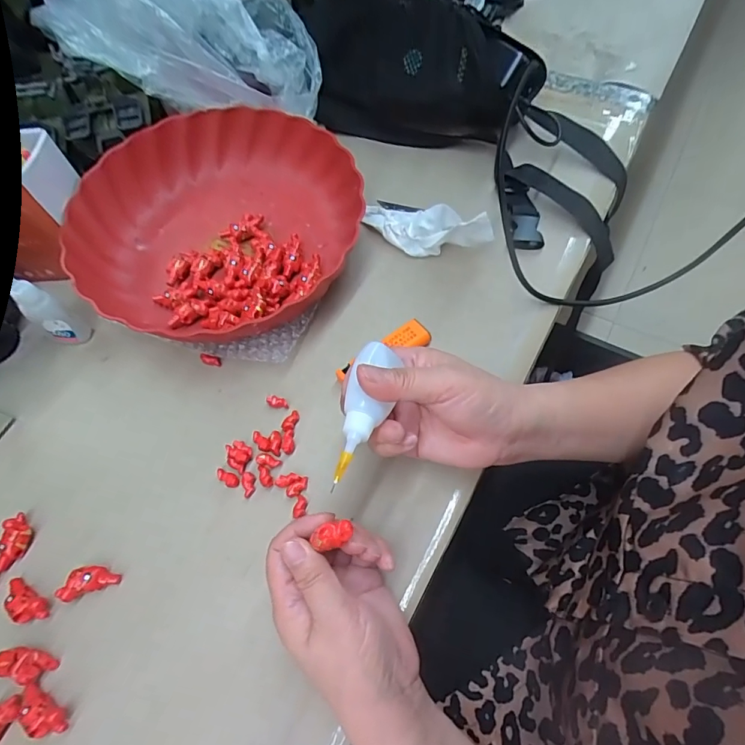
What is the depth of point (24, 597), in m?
0.286
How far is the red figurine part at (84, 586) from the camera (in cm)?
29.6
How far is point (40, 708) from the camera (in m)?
0.260
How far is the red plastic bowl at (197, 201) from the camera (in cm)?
39.5
